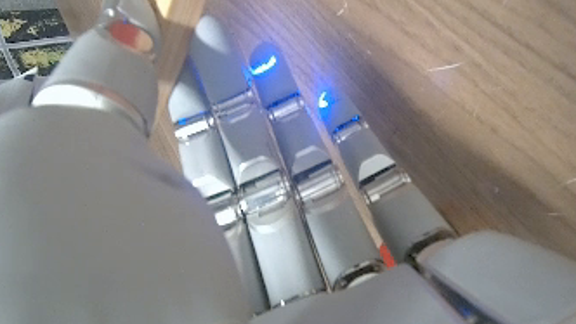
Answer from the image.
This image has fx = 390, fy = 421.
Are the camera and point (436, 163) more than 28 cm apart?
no
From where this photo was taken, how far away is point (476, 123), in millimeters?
The depth is 175 mm.
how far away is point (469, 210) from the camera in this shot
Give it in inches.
That's 7.2 in.
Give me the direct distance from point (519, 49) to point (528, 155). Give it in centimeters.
My estimate is 3.8 cm.
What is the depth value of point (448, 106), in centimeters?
Somewhere near 18.5 cm.
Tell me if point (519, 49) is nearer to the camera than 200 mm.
yes
